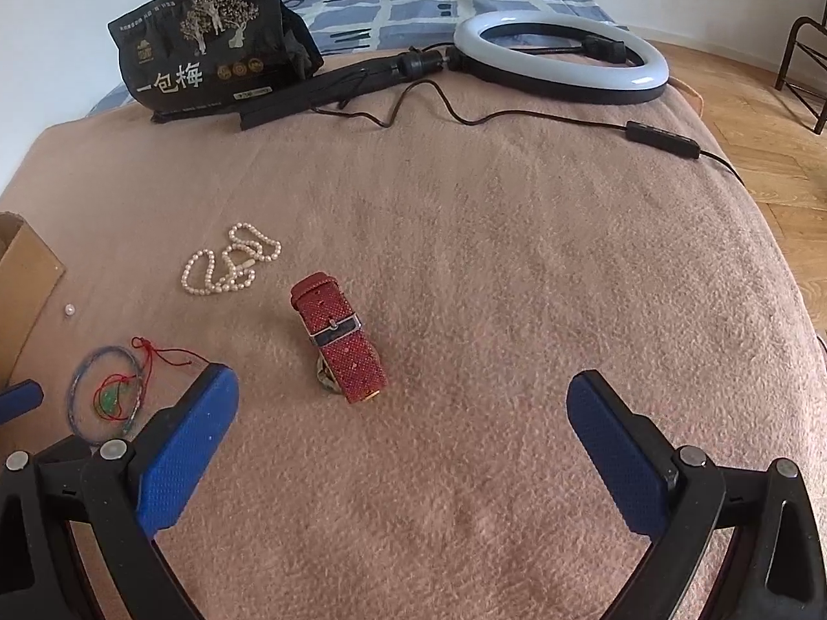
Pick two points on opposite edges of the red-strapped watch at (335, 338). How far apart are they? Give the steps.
Physical size ≈ 1.9 cm
Endpoints: (318, 348), (362, 324)
Size in pixels = sqrt((362 - 318)^2 + (348 - 324)^2) = 50 px
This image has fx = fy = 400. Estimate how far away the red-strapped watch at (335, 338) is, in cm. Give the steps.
Distance = focal length * physical size / size in pixels = 400 * 1.9 / 50 = 15.2 cm
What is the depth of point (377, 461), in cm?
15.8
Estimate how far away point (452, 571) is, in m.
0.12
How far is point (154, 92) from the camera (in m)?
0.38
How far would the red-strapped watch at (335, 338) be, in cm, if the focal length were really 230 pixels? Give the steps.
Distance = focal length * physical size / size in pixels = 230 * 1.9 / 50 = 8.7 cm
